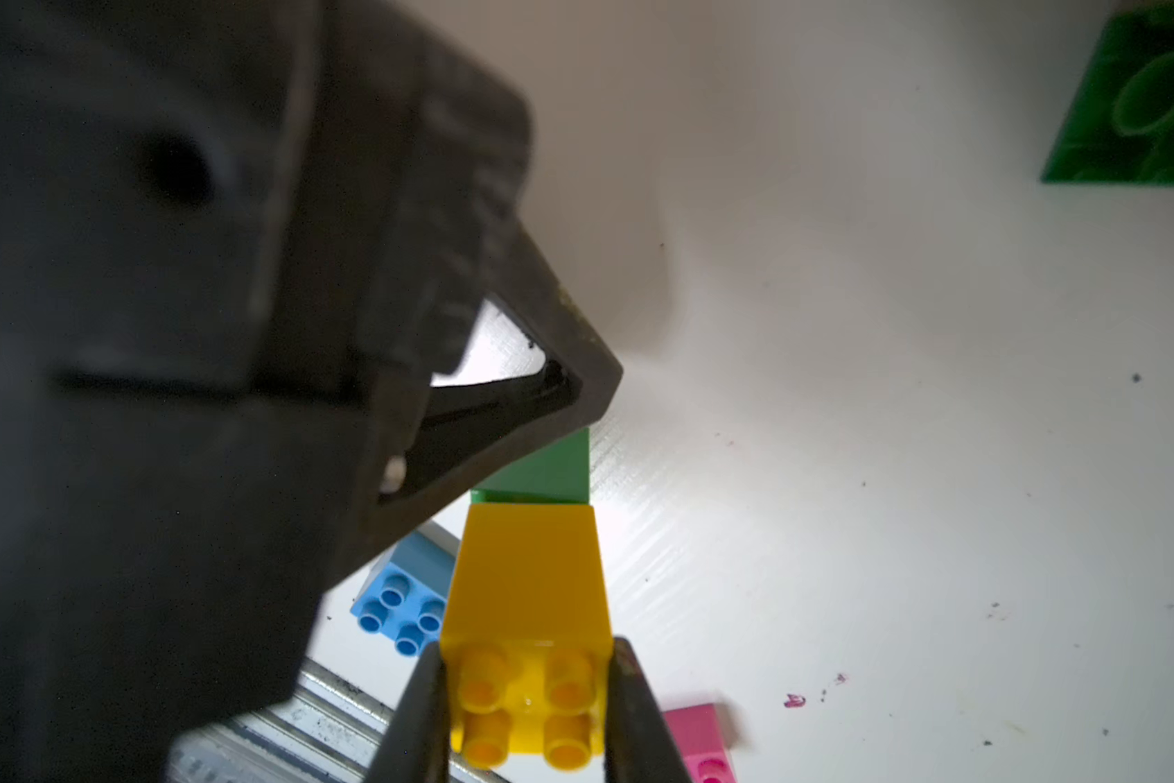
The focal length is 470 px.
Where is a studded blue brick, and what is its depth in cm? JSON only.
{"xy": [398, 608], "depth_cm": 16.8}
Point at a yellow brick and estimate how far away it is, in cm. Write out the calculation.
Position in the image: (528, 637)
Endpoints: (441, 634), (612, 638)
Apparent size = √((612 − 441)² + (638 − 634)²) = 171 px
Real size ≈ 3.1 cm
Distance from the camera = focal length × real size ÷ apparent size = 470 × 3.1 ÷ 171 = 8.5 cm
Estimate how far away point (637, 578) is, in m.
0.176
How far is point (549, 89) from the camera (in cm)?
11.6
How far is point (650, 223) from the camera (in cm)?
12.7
